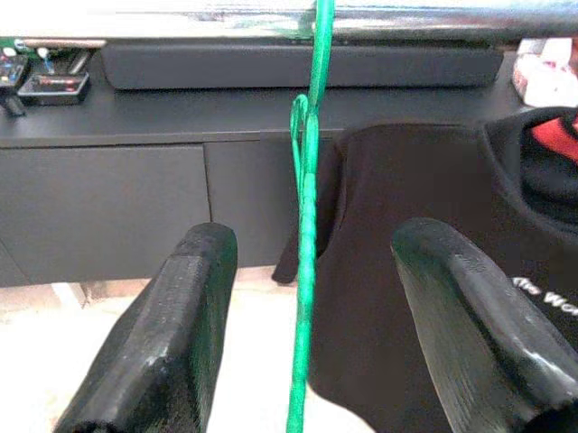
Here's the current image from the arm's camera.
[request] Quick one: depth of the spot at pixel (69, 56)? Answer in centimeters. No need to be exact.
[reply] 72 centimeters
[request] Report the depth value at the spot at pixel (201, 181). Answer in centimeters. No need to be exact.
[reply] 64 centimeters
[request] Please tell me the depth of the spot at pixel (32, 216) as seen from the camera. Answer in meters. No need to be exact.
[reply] 0.65 meters
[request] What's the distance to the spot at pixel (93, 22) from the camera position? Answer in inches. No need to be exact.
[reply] 5 inches
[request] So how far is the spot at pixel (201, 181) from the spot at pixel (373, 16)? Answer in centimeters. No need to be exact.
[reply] 54 centimeters
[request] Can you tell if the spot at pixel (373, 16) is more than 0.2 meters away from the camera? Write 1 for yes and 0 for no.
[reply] 0
